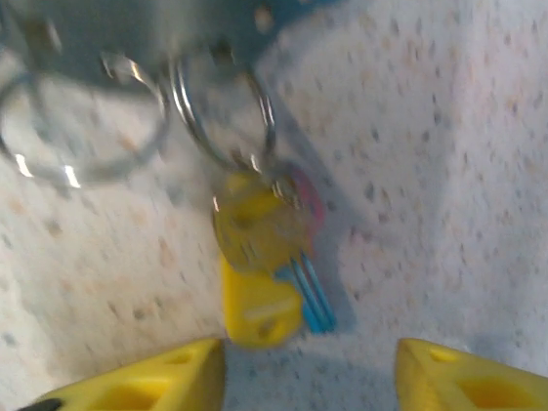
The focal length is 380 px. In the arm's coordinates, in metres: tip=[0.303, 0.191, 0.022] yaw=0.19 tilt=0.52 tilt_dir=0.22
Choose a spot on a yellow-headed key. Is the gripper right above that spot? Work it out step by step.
Yellow-headed key: pixel (254, 304)
Going straight down, the gripper lands at: (291, 333)
Offset right in the picture ~ -0.010 m
Offset up in the picture ~ 0.013 m
Picture right, in the arm's axes = (cos(yaw), sin(yaw)) = (cos(0.19), sin(0.19)) = (0.982, 0.189)
Picture up, in the arm's axes = (-sin(yaw), cos(yaw)) = (-0.189, 0.982)
Move = offset right * picture right + offset up * picture up = -0.010 * (0.982, 0.189) + 0.013 * (-0.189, 0.982) = (-0.012, 0.011) m
New position = tip + move = (0.303, 0.191) + (-0.012, 0.011) = (0.291, 0.202) m
Length of the move = sqrt((-0.012)**2 + 0.011**2) = 0.016 m
Lined up (within 0.02 m)? 0.016 < 0.02, so yes
